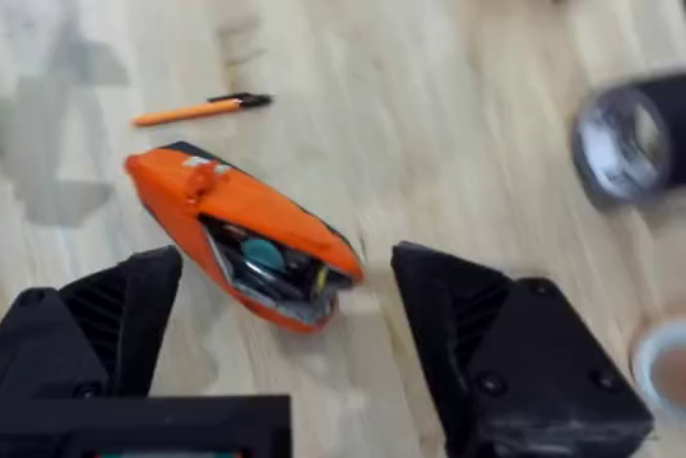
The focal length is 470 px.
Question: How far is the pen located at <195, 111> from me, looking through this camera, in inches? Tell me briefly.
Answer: Along the camera's viewing axis, the pen located at <195, 111> is 18.2 inches out.

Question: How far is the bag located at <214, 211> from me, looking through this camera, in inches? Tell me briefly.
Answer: Along the camera's viewing axis, the bag located at <214, 211> is 14.4 inches out.

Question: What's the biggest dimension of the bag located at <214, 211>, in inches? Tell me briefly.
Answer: Judging from the image, the bag located at <214, 211> is about 8.8 inches long.

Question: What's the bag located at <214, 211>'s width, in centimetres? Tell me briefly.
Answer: In reality, the bag located at <214, 211> is 9.0 centimetres wide.

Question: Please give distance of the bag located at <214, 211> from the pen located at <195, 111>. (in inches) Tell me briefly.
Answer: From the bag located at <214, 211> to the pen located at <195, 111> it is 5.7 inches.

